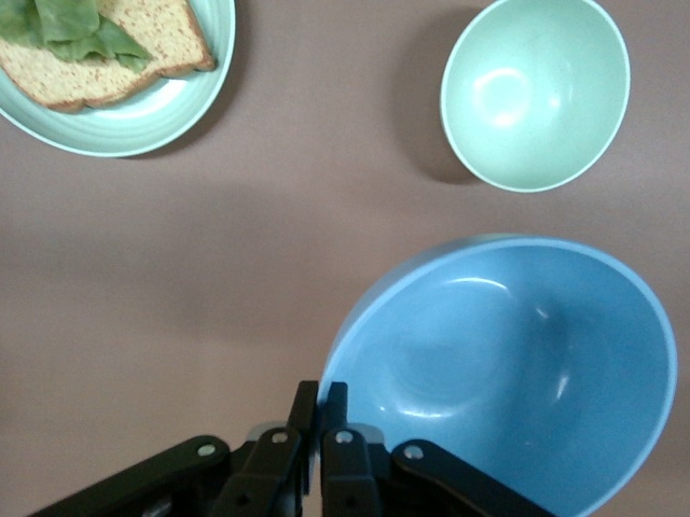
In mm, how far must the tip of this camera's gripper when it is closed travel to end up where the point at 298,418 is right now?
35

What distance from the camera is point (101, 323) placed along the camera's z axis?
14.66 inches

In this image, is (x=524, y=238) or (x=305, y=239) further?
(x=305, y=239)

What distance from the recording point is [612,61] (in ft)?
0.95

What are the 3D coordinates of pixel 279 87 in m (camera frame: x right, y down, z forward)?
(-0.054, -0.139, 0.330)

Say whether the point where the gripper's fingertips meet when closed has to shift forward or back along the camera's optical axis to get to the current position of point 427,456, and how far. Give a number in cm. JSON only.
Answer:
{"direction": "back", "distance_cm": 5.6}

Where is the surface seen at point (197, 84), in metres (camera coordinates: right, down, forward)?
(-0.115, -0.137, 0.318)

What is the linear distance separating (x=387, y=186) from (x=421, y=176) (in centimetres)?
3.0

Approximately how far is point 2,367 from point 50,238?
0.444ft

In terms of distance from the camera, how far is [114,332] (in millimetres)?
375

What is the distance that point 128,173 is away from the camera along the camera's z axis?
1.118ft

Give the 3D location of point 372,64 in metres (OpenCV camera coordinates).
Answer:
(0.019, -0.158, 0.330)

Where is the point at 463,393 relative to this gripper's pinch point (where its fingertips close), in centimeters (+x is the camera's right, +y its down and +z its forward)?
(6.6, 0.1, 3.7)

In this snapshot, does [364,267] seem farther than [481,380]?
Yes

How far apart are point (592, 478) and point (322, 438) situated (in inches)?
4.89

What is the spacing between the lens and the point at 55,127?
31.6 cm

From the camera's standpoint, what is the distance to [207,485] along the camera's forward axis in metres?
0.11

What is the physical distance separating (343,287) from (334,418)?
245mm

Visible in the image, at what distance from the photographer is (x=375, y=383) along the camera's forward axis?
0.627ft

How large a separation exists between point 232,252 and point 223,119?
11.0 centimetres

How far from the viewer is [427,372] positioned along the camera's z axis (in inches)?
7.75

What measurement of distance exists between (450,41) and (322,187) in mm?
154

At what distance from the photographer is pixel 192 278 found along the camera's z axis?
366 mm

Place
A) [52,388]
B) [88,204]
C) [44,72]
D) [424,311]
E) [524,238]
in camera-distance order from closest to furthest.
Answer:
[524,238] < [424,311] < [44,72] < [88,204] < [52,388]

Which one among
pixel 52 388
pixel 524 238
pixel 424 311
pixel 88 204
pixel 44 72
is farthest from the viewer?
pixel 52 388

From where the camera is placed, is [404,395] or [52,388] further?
[52,388]

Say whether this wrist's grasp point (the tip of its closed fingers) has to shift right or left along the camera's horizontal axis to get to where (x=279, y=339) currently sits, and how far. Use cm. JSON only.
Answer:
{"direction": "left", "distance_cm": 5.3}
